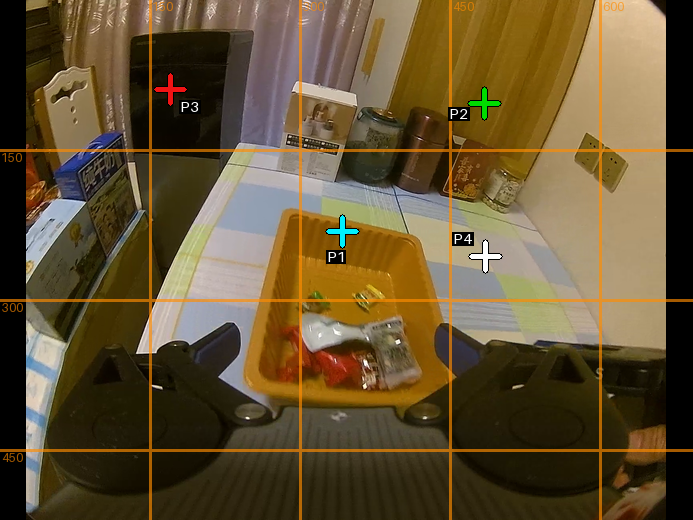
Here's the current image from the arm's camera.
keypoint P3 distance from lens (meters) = 0.633
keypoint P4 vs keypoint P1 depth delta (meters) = 0.140
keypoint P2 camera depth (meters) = 0.646
